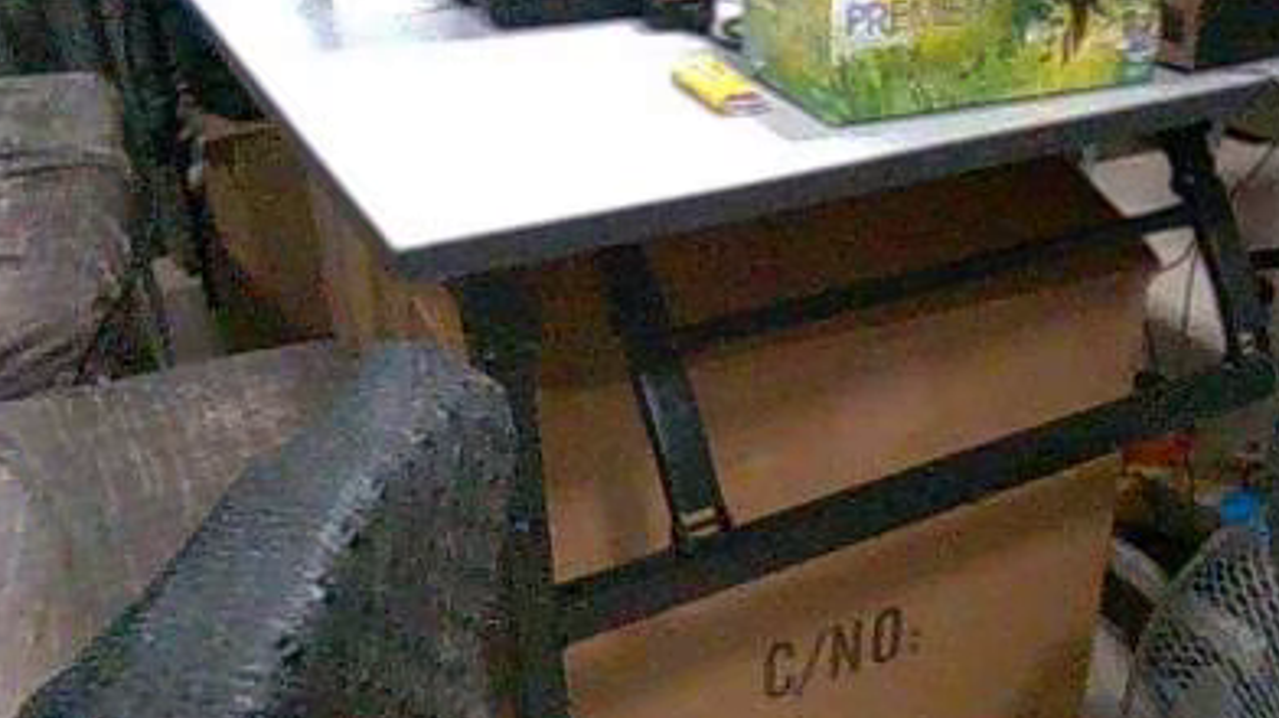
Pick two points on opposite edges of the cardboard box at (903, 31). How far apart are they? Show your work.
Physical size ≈ 21.7 cm
Endpoints: (745, 31), (1156, 31)
Size in the image = 1156 - 745 = 411 px
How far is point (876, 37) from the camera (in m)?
0.629
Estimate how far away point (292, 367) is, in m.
1.009
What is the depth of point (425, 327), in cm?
89.5
